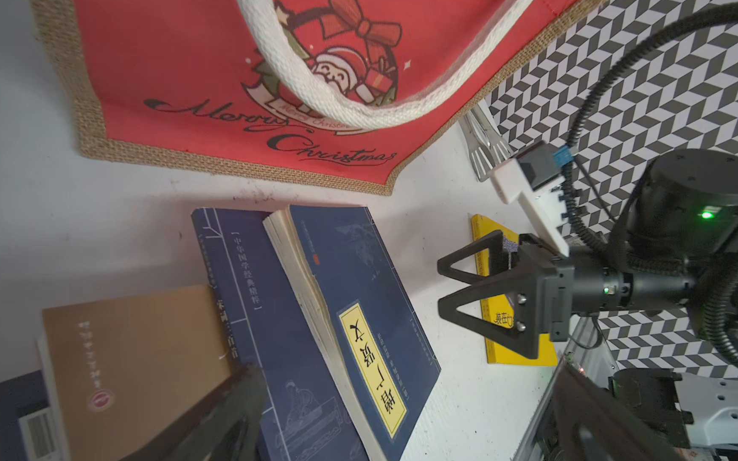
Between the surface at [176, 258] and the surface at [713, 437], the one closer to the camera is the surface at [176, 258].
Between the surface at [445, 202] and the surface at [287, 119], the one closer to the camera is the surface at [287, 119].
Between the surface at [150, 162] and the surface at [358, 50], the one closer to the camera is the surface at [358, 50].
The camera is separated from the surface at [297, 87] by 16 centimetres.
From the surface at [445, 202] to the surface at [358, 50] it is 30 centimetres.
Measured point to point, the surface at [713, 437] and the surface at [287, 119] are 52 centimetres apart.
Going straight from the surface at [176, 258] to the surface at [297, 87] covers 15 centimetres.
